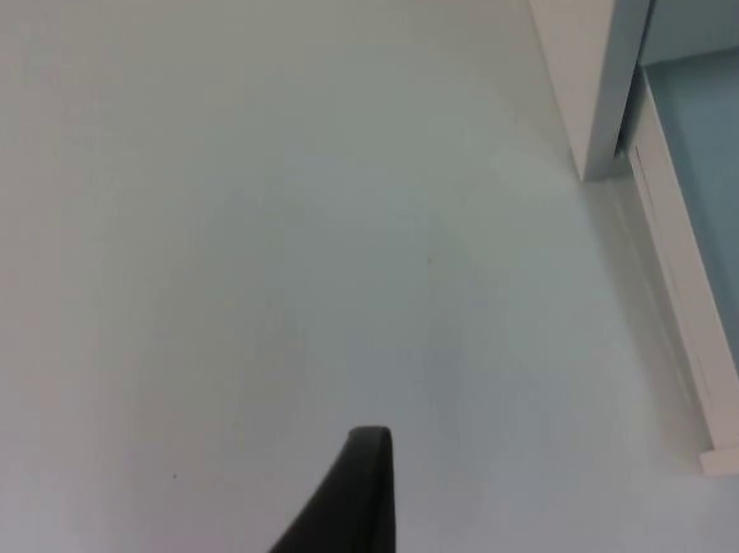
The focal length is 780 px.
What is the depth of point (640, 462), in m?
0.382
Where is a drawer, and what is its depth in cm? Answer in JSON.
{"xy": [721, 121], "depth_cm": 41.0}
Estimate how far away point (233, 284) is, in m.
0.447
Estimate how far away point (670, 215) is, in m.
0.434
